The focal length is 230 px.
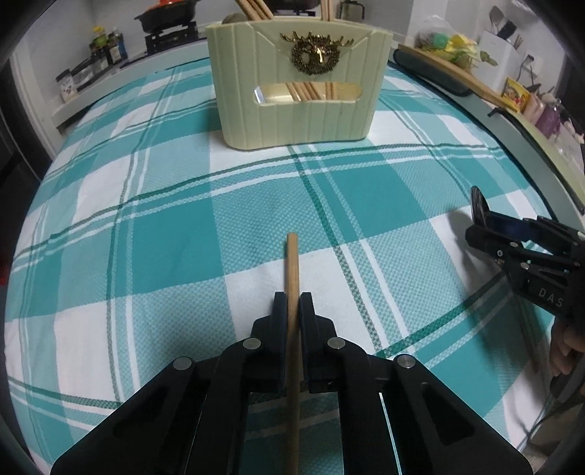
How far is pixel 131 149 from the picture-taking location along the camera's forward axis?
0.688 feet

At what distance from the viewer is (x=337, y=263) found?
143 mm

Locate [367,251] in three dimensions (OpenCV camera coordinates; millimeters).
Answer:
(52, 7, 148)

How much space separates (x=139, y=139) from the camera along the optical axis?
219mm

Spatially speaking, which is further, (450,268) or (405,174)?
(405,174)

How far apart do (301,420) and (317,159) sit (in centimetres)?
20.0

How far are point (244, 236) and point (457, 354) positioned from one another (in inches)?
6.75

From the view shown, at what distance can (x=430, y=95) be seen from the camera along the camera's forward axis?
0.345m

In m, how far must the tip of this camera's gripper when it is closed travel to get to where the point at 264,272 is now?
0.024

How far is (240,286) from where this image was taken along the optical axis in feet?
0.439

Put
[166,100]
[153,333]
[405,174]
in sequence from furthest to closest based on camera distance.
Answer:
[166,100]
[405,174]
[153,333]

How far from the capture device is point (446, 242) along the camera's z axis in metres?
0.154

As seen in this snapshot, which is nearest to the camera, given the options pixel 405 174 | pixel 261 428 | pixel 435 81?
pixel 261 428

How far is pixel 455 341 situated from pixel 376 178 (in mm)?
149

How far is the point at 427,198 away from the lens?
17.7 cm

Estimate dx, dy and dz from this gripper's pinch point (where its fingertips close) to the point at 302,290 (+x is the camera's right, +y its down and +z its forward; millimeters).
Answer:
(7, -6, 3)

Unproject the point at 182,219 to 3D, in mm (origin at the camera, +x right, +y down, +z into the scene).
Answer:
(-83, -17, 158)

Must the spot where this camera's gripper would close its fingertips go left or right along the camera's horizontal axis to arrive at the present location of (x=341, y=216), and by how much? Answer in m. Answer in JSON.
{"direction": "right", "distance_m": 0.037}

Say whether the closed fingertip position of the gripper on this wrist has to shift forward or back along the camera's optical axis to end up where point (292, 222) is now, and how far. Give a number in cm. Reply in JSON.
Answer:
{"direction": "forward", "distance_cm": 2.8}

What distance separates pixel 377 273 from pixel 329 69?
16.0 cm

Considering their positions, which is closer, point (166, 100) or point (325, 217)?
point (325, 217)

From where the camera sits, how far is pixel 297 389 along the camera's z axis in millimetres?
101

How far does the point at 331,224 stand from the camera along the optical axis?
0.521 feet

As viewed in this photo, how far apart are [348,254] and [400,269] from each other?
0.127ft

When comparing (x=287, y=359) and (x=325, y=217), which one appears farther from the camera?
(x=325, y=217)

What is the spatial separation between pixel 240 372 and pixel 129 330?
0.106 meters

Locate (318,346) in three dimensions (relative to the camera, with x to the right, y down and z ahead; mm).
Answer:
(10, 38, 76)
